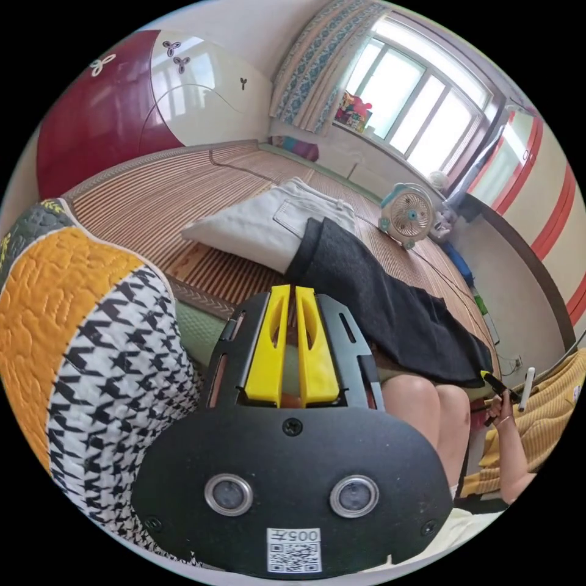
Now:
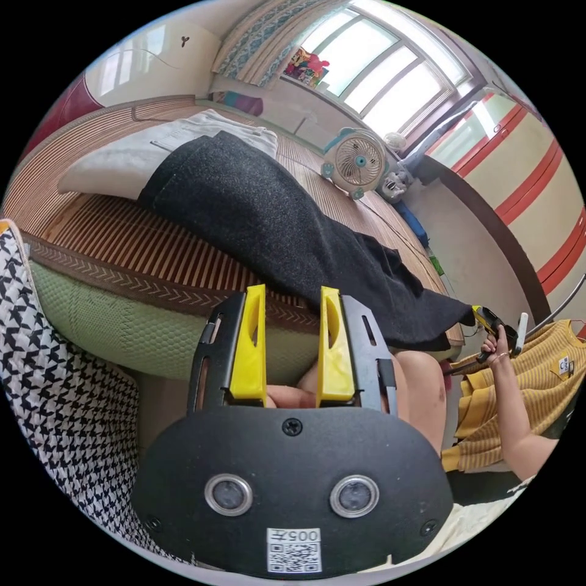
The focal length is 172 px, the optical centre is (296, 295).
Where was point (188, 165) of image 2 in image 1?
[318, 256]
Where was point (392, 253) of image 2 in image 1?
[439, 301]
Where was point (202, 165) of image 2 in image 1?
[325, 255]
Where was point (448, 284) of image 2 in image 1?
[491, 323]
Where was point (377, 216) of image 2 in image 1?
[426, 263]
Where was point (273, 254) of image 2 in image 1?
[363, 316]
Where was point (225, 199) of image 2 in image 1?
[340, 281]
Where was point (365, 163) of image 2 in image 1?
[416, 217]
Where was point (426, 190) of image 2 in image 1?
[469, 227]
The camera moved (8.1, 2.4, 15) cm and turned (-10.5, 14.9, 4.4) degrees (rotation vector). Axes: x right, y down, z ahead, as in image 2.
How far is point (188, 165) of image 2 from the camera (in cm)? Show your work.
In image 1: (318, 256)
Lens distortion: too large to triangulate
Estimated depth ≈ 14.8 cm
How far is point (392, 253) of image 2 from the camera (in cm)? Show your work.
In image 1: (439, 301)
Lens distortion: too large to triangulate
Estimated depth ≈ 55.9 cm
